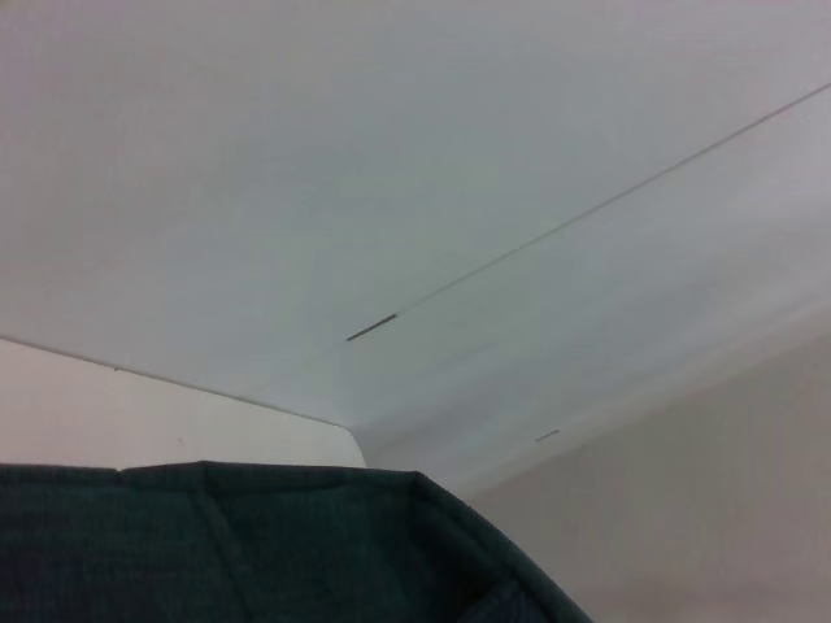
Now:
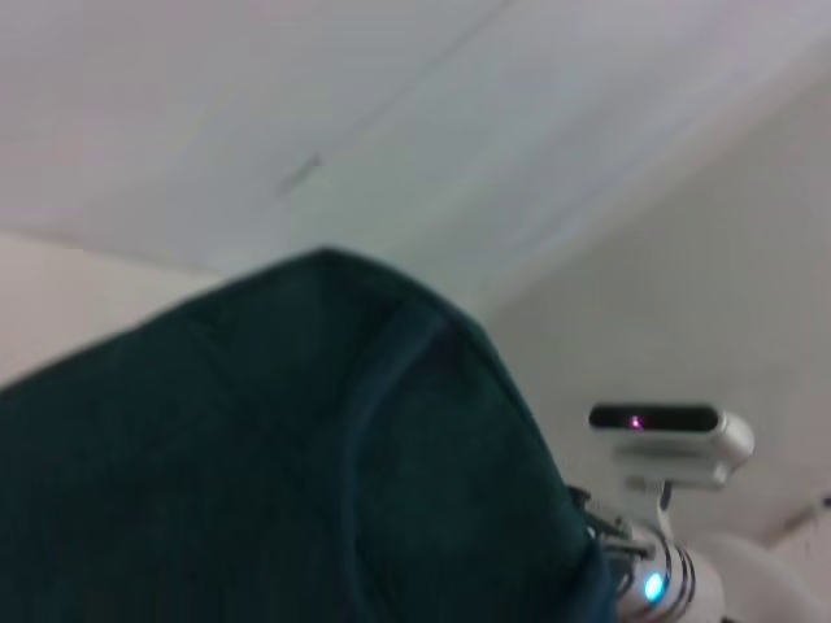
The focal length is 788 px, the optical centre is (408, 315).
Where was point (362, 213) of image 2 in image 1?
[428, 368]
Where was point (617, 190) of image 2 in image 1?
[696, 369]
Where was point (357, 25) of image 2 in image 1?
[457, 213]
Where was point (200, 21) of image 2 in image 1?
[300, 199]
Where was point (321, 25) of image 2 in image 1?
[420, 211]
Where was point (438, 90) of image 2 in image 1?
[527, 272]
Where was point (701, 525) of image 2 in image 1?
out of view
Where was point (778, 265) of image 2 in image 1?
out of view
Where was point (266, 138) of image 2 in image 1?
[345, 299]
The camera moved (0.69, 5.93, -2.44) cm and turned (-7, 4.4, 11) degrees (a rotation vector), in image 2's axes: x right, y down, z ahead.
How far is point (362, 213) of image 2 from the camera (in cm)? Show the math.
Same point in image 1: (428, 368)
Lens distortion: small
Without the rotation = (428, 368) rotated by (7, -4.4, -11) degrees = (368, 273)
Parallax in y = 273 - 213 = 60 px
Pixels from centre = 273 - 315 = -42 px
Depth = (focal length * move down - pixels from centre * move ahead) / parallax = (788 * 5.93 - (-42) * (-2.44)) / 60 = (4672.84 - 102.48) / 60 = 4570.36 / 60 = 76.2 cm
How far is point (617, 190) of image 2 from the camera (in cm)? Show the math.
Same point in image 1: (696, 369)
Lens distortion: small
Without the rotation = (696, 369) rotated by (7, -4.4, -11) degrees = (626, 224)
Parallax in y = 224 - 190 = 34 px
Pixels from centre = 224 - 315 = -91 px
Depth = (focal length * move down - pixels from centre * move ahead) / parallax = (788 * 5.93 - (-91) * (-2.44)) / 34 = (4672.84 - 222.04) / 34 = 4450.8 / 34 = 130.9 cm
